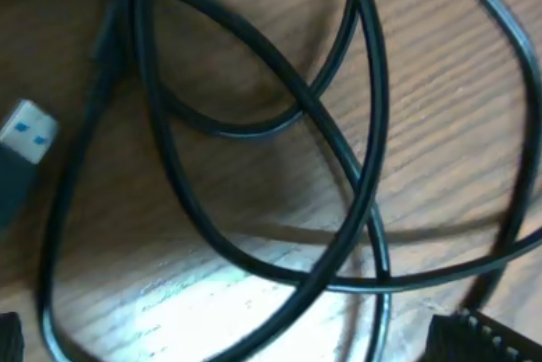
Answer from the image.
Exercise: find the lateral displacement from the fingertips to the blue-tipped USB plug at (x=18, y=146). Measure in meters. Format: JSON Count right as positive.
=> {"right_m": -0.051}
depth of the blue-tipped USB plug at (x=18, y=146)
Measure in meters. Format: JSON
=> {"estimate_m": 0.111}
